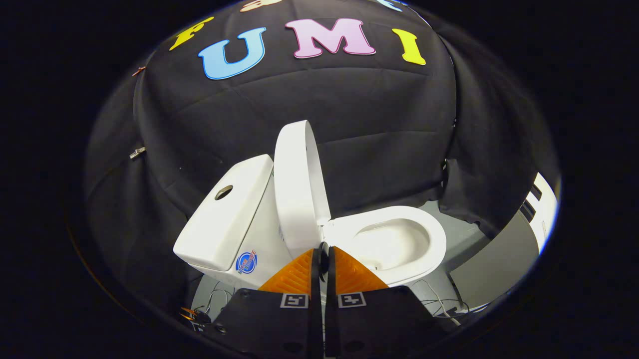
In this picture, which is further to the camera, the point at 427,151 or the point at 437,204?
the point at 437,204

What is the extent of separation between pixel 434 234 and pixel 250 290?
55.4 centimetres

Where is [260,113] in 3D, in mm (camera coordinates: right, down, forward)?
(-258, -340, 576)

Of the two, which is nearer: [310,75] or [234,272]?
[234,272]

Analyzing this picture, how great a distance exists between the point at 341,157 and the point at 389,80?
50.8cm

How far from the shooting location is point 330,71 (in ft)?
1.681

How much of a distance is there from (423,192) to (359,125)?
74.3cm

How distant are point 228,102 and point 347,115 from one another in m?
0.520

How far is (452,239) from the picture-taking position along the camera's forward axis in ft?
2.512

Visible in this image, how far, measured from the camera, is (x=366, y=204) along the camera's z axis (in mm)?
958

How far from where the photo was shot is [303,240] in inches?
5.72

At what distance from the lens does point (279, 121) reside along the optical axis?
611 mm

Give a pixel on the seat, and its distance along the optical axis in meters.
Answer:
(399, 219), 0.546 meters

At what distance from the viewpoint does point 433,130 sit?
737 millimetres

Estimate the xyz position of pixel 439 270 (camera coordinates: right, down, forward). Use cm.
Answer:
(63.5, 53.5, 60.5)

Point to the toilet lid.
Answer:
[295,184]

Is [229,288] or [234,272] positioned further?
[229,288]

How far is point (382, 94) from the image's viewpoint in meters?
0.600

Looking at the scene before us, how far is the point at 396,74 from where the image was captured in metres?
0.534

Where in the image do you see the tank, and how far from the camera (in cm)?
[224, 214], 21.9 cm
